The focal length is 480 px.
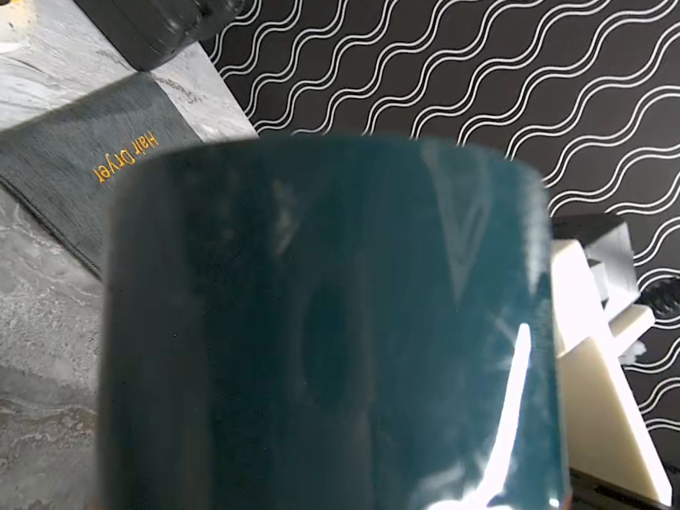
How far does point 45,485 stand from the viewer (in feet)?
0.774

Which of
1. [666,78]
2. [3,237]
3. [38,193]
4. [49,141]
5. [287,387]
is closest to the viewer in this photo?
[287,387]

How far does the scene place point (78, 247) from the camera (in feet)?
1.056

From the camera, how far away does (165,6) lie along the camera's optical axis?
0.450 meters

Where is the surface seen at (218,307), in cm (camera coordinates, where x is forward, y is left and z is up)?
(5.4, 1.4, -0.6)

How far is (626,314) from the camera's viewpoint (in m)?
0.171

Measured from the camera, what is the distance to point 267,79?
0.656m

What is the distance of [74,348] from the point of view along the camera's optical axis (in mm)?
283

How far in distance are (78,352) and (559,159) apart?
0.521 meters

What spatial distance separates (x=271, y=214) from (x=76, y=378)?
274 mm

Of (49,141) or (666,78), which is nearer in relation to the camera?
(49,141)

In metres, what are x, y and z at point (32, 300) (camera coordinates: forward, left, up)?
(0.278, 0.178, -0.025)

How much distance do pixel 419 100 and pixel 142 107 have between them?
320 millimetres

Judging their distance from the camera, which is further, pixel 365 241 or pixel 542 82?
pixel 542 82

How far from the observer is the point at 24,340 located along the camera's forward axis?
0.263 metres

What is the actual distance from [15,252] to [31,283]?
0.066 ft

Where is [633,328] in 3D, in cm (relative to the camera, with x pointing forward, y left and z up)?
(16.7, -10.1, -2.4)

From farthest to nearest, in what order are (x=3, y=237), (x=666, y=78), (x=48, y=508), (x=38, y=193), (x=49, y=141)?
(x=666, y=78) > (x=49, y=141) > (x=38, y=193) > (x=3, y=237) > (x=48, y=508)

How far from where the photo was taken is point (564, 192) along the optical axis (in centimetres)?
57.4

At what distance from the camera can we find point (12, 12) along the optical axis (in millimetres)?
362

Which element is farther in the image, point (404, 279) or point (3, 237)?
point (3, 237)

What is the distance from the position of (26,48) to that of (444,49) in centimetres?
42.1

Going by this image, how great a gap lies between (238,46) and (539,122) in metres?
0.394
